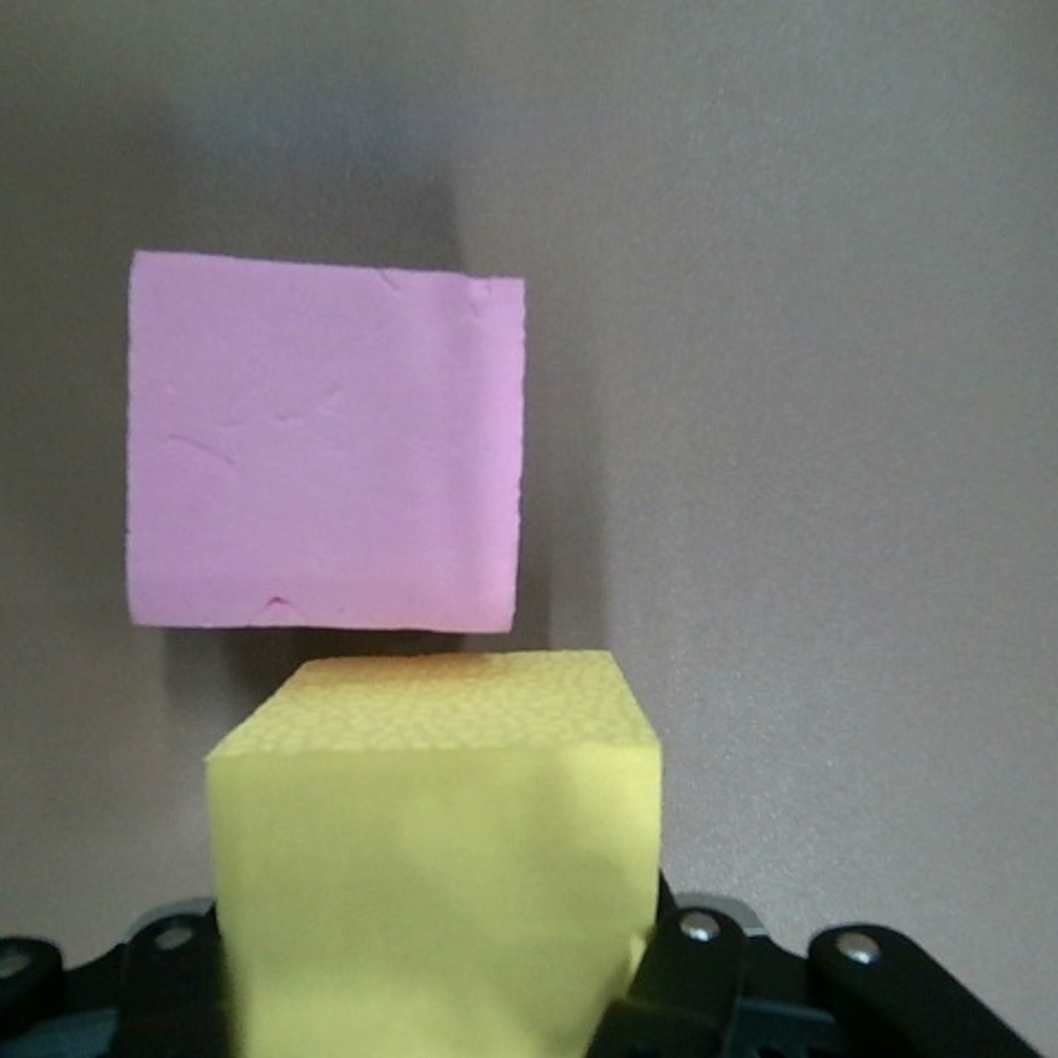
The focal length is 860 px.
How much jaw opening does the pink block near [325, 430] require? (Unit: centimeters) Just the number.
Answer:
6
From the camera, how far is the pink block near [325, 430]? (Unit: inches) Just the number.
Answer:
6
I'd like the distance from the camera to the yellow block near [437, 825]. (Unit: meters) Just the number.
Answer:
0.11
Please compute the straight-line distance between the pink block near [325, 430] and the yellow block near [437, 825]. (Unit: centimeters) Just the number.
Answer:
7
